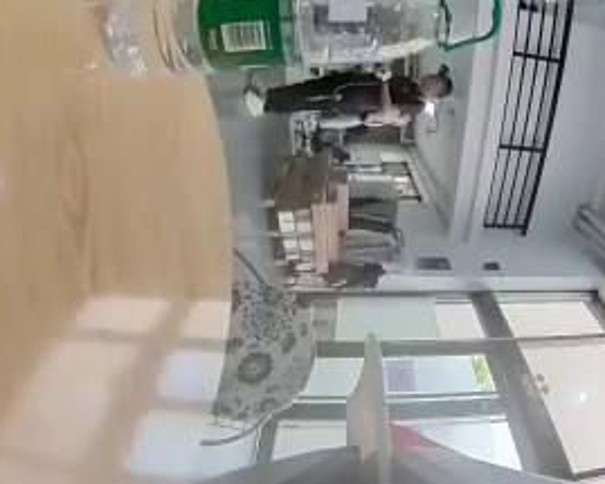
closer to camera: pixel (246,426) or pixel (248,458)?
pixel (246,426)
How far does pixel (489,350) sit from pixel (248,458) (m)?
2.49 m
Checking: how far is pixel (536,266) from my camera right now (m)?
3.60 m
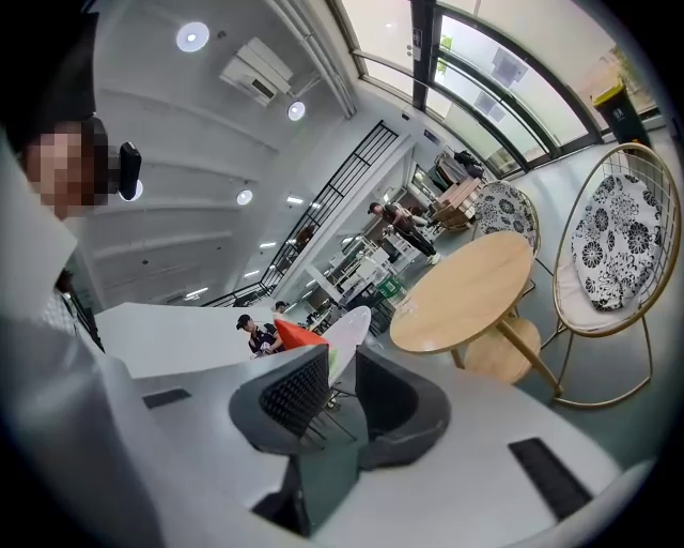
closer to camera: pixel (298,335) or pixel (259,139)?
pixel (298,335)
How far does pixel (229,211) sit from pixel (259,139) (m)?
2.37 m
Checking: how far is pixel (218,142) from my camera right now (m)?
2.83 m
